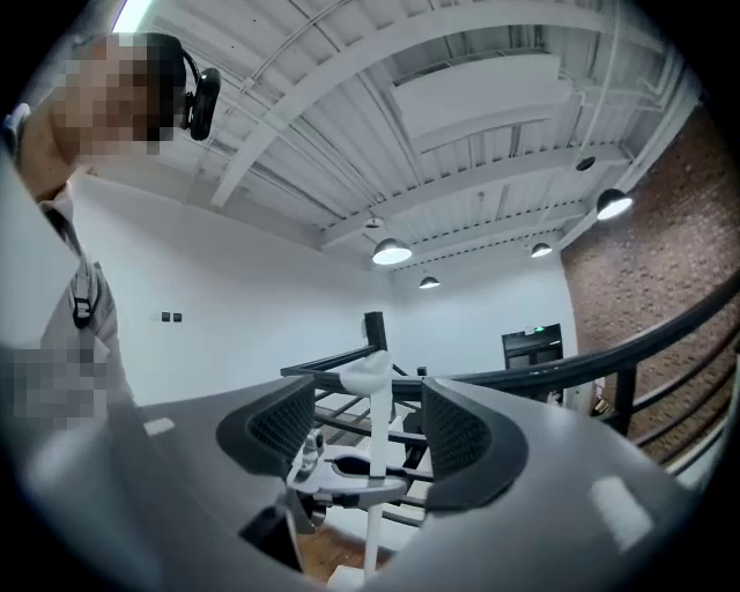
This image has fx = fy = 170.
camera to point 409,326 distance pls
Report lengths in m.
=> 5.70 m
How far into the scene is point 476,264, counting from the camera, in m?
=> 4.79 m
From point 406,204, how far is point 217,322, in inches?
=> 113 in
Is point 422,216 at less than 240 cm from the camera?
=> Nope
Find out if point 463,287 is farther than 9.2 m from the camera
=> Nope
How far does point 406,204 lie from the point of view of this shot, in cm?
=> 234 cm
